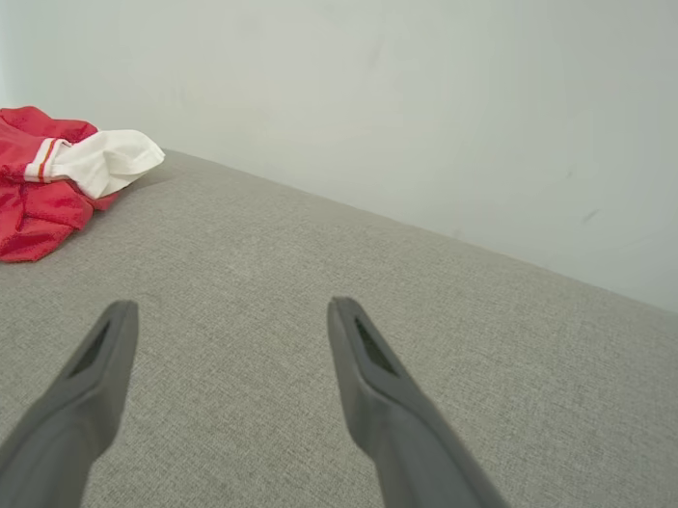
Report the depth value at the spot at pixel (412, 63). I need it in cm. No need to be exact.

Around 59 centimeters.

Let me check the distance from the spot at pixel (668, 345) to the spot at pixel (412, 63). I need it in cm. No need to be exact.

Around 40 centimeters.

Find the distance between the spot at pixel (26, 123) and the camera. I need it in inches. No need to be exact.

Around 19 inches.

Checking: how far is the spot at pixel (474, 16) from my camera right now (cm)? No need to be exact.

Around 55 centimeters.

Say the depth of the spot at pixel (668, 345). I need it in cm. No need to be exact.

Around 33 centimeters.

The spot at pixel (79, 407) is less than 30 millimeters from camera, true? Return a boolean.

False

